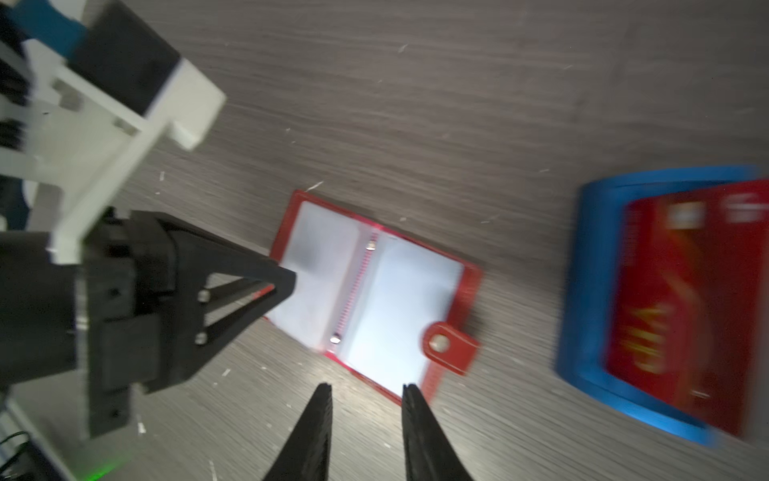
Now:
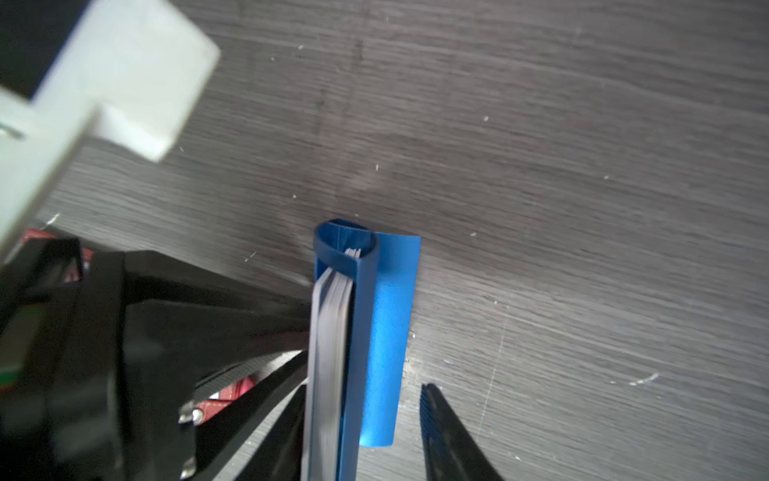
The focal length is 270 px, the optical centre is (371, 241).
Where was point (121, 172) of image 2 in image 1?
[388, 151]
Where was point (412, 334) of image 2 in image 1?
hidden
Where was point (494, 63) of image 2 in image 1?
[755, 71]
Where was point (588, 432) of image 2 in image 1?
out of view
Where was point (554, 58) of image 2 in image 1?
out of view
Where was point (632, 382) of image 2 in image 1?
out of view
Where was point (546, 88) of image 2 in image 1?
out of view
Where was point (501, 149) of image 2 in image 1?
out of view
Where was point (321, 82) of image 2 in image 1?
[582, 89]
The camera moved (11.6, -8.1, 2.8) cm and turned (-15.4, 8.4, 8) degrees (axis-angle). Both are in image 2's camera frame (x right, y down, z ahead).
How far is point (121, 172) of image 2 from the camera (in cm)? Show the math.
Match in image 1: (388, 151)
Lens distortion: small
Without the rotation = (388, 151) rotated by (15.4, -8.4, -8) degrees = (328, 61)
Shift in x = 328 − 121 = 207 px
Pixels from centre = 328 − 371 = -43 px
Depth = (focal length × move right − pixels from centre × move ahead) / shift = (270 × 11.6 − (-43) × 2.8) / 207 = (3132 − (-120.4)) / 207 = 3252.4 / 207 = 15.7 cm
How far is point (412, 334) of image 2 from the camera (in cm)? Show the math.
Match in image 1: hidden, so can't triangulate
Depth ≈ 14.3 cm
